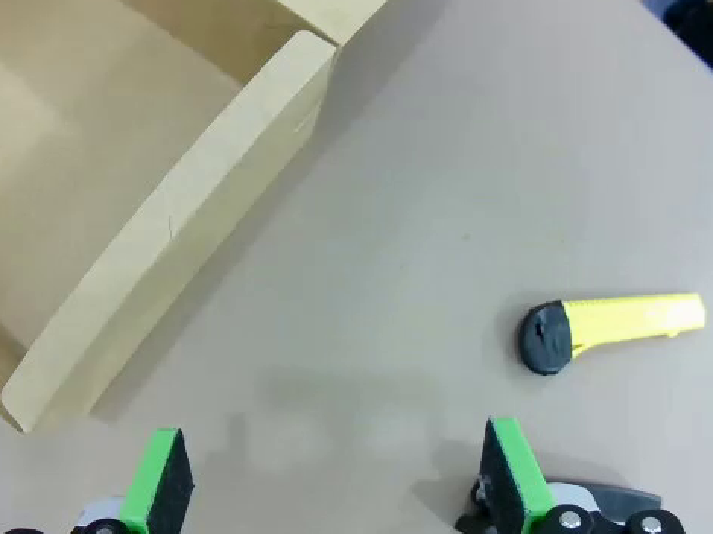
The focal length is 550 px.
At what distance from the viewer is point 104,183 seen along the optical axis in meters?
0.254

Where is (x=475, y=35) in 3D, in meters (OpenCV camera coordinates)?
(0.074, -0.141, 0.313)

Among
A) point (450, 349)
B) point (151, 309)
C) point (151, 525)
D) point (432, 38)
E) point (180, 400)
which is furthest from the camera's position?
point (432, 38)

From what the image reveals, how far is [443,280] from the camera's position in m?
0.281

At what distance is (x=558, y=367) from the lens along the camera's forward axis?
0.892 feet

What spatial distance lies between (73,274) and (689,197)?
378 mm

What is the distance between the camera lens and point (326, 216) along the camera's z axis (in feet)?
0.900

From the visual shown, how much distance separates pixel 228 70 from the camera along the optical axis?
0.273 meters

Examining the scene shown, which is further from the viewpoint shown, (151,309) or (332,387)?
(332,387)

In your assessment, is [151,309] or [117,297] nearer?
[117,297]

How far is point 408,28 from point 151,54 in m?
0.148

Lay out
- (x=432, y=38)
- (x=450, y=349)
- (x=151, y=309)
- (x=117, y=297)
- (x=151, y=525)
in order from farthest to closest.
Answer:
(x=432, y=38)
(x=450, y=349)
(x=151, y=309)
(x=117, y=297)
(x=151, y=525)

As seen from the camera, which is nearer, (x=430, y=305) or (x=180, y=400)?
(x=180, y=400)

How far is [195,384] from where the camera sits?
0.248m

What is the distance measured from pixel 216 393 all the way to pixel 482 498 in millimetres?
143

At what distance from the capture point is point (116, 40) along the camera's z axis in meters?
0.268

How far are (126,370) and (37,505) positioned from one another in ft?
0.281

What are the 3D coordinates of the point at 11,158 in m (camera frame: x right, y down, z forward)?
(-0.180, -0.058, 0.246)

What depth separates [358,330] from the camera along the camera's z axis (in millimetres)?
268

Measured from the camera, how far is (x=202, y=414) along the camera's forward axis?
0.246 m

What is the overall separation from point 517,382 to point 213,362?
6.16 inches

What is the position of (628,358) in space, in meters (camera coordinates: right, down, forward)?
(0.161, 0.053, 0.297)

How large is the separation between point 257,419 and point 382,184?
0.436 feet
